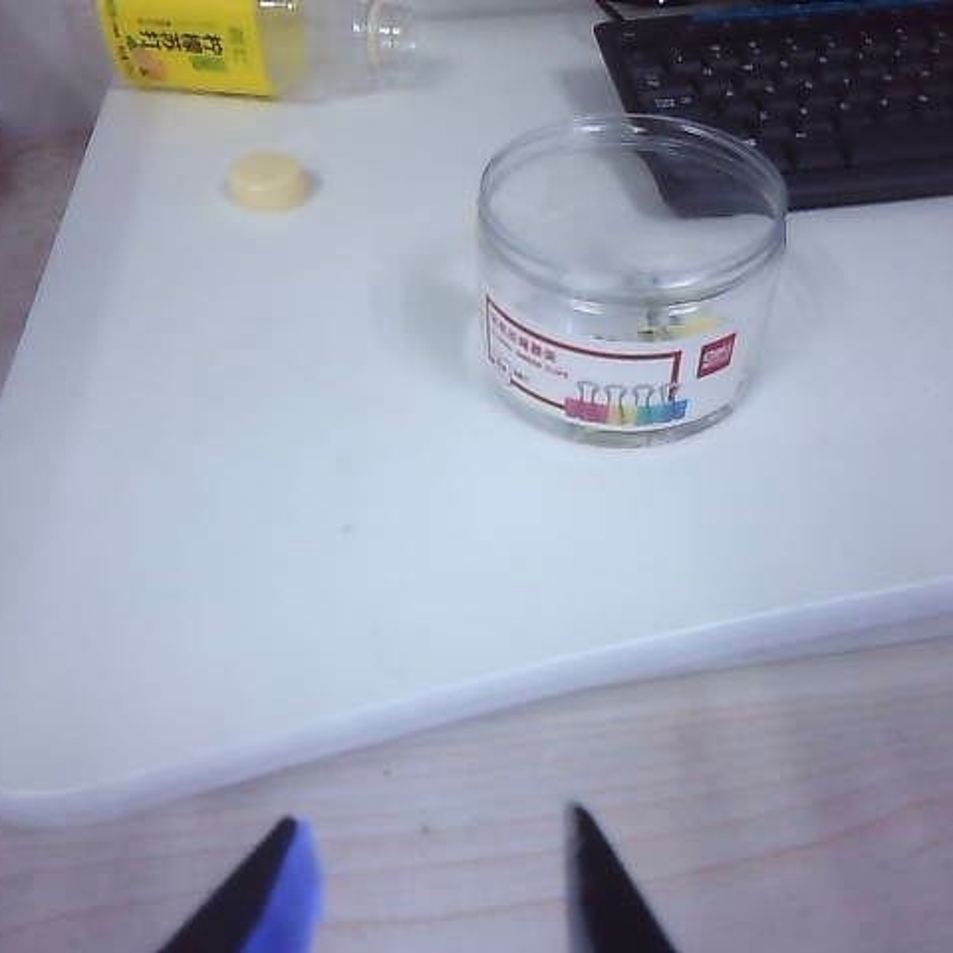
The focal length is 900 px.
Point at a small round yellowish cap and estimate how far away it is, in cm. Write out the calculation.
Location: (265, 179)
Endpoints: (229, 181), (306, 181)
Size in pixels = 306 − 229 = 77 px
Real size ≈ 3.3 cm
Depth = focal length × real size / size in pixels = 900 × 3.3 / 77 = 38.6 cm
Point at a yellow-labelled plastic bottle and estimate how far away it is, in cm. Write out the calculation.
Location: (247, 48)
Endpoints: (108, 48), (411, 48)
Size in pixels = 411 − 108 = 303 px
Real size ≈ 15.6 cm
Depth = focal length × real size / size in pixels = 900 × 15.6 / 303 = 46.3 cm
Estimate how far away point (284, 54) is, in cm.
45.7
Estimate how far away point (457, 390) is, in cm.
32.5
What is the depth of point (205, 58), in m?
0.460
